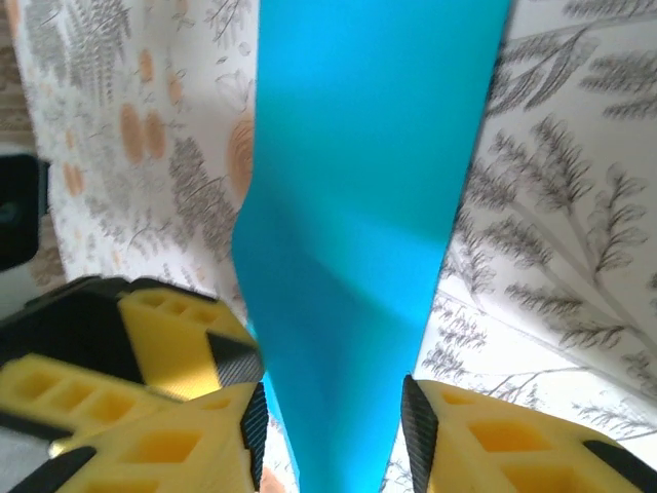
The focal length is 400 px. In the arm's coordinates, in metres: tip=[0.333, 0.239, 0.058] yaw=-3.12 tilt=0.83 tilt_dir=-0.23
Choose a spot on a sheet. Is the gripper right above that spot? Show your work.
Sheet: at (370, 154)
Going straight down, the gripper lands at: (443, 334)
Offset right in the picture ≈ -0.028 m
Offset up in the picture ≈ 0.054 m
Picture right, in the arm's axes = (cos(yaw), sin(yaw)) = (cos(-3.12), sin(-3.12)) = (-1.000, -0.022)
Picture up, in the arm's axes = (-sin(yaw), cos(yaw)) = (0.022, -1.000)
Move = offset right × picture right + offset up × picture up = -0.028 × (-1.000, -0.022) + 0.054 × (0.022, -1.000) = (0.029, -0.053) m
Target = tip + move = (0.333, 0.239) + (0.029, -0.053) = (0.362, 0.186) m
Distance to move = √(0.029² + (-0.053)²) = 0.060 m
Lined up (within 0.02 m)? 0.060 ≥ 0.02, so no
